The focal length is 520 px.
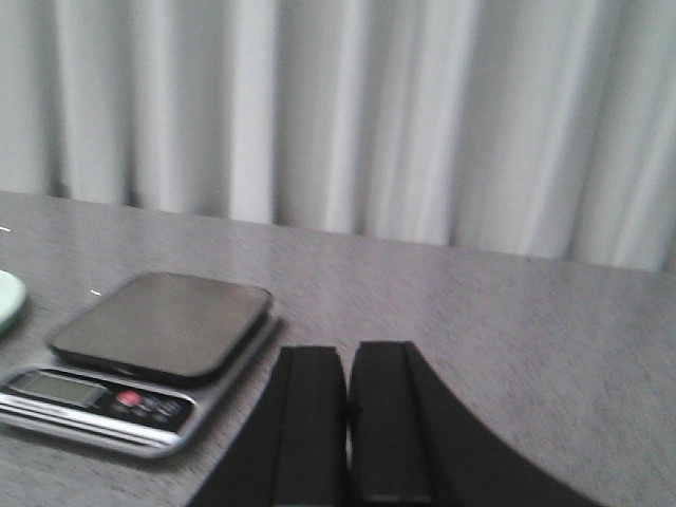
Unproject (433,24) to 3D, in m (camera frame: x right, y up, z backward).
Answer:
(0.124, 0.272, -0.658)

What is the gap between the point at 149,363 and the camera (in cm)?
37.3

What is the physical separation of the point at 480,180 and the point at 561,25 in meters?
0.208

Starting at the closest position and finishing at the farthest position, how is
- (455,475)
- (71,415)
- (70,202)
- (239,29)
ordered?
(455,475) → (71,415) → (239,29) → (70,202)

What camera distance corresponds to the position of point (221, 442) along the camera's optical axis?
35.3 centimetres

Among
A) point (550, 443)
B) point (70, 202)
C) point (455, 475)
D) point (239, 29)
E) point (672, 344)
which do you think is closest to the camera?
point (455, 475)

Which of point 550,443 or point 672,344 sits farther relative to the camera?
point 672,344

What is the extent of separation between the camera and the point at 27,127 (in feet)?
2.632

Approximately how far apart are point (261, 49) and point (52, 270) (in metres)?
0.373

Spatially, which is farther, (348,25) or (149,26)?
(149,26)

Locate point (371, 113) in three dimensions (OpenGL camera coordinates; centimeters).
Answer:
(5.0, 17.5, -71.1)

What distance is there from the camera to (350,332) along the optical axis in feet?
1.635

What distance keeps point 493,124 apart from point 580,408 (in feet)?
1.311

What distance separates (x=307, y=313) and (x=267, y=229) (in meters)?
0.244

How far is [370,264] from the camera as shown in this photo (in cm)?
65.3

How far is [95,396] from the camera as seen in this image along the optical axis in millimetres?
357

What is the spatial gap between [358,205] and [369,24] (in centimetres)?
24.1

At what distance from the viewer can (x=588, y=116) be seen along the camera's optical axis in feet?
2.140

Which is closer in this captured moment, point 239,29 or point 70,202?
point 239,29

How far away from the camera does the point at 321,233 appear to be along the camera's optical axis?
746 millimetres

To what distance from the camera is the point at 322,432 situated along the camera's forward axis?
79 mm

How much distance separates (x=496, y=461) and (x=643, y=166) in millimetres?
713

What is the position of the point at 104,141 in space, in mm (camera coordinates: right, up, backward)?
(-345, 150, -784)
